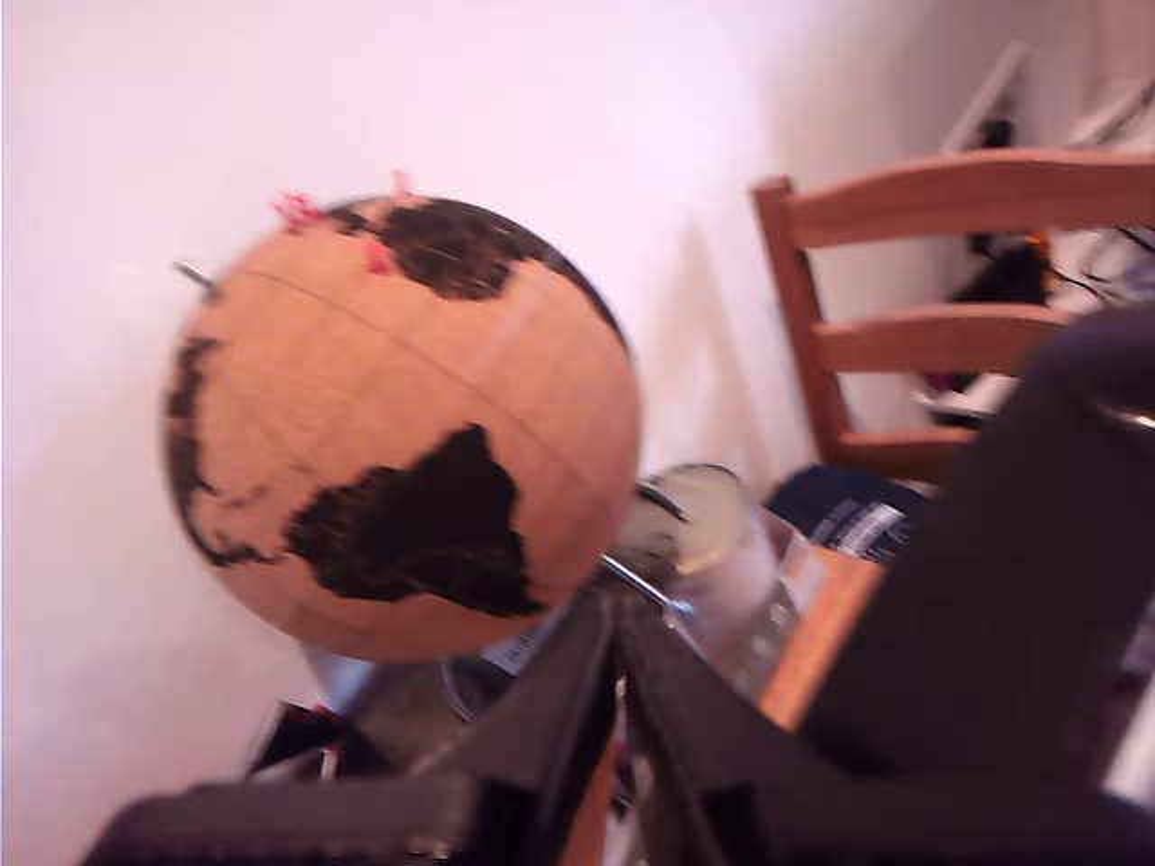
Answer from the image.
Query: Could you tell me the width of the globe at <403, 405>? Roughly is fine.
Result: 214 millimetres.
